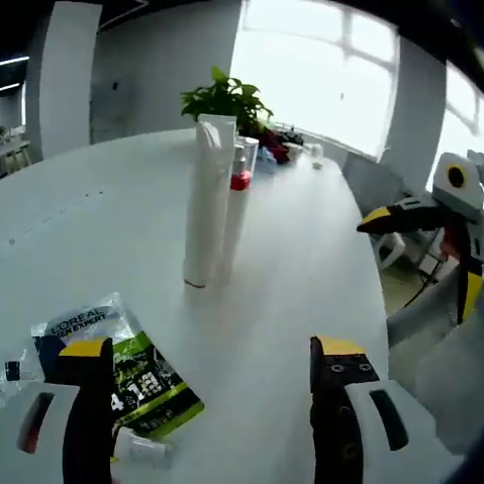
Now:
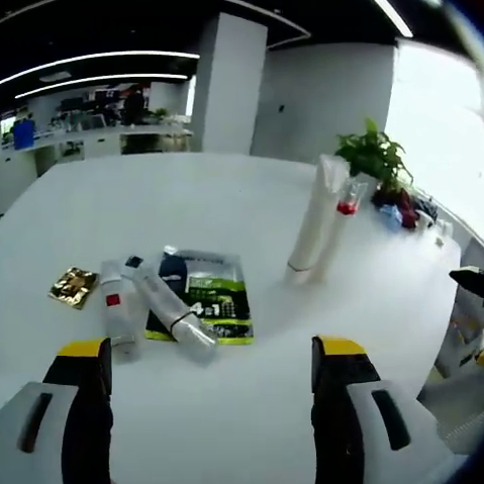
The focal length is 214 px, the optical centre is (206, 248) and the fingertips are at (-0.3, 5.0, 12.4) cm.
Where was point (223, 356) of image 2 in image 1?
[181, 442]
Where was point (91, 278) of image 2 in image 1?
out of view
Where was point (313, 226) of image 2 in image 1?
[205, 220]
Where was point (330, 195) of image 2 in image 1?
[219, 172]
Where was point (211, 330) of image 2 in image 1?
[151, 428]
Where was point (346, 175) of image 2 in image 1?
[233, 140]
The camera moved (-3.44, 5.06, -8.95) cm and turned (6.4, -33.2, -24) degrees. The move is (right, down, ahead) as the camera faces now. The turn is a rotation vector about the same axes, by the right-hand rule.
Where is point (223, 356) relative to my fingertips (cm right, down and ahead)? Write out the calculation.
Match in image 1: (181, 442)
Lens distortion: too large to triangulate
Depth ≈ 19.9 cm
Right of the camera ≈ 1.8 cm
Down from the camera ≈ 11.0 cm
From the fingertips = (right, down, depth) - fingertips = (1.8, 11.0, 19.9) - (-0.3, 5.0, 12.4) = (2.1, 6.0, 7.5) cm
If I closed now, would that point be between the fingertips? no
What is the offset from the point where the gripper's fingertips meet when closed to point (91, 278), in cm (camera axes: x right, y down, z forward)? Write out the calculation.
Match in image 1: out of view, so can't triangulate
Depth ≈ 26.3 cm
Right of the camera ≈ -15.8 cm
Down from the camera ≈ 4.1 cm
From the fingertips = (right, down, depth) - fingertips = (-15.8, 4.1, 26.3) - (-0.3, 5.0, 12.4) = (-15.5, -0.9, 13.9) cm
If I closed now, would that point be between the fingertips? no
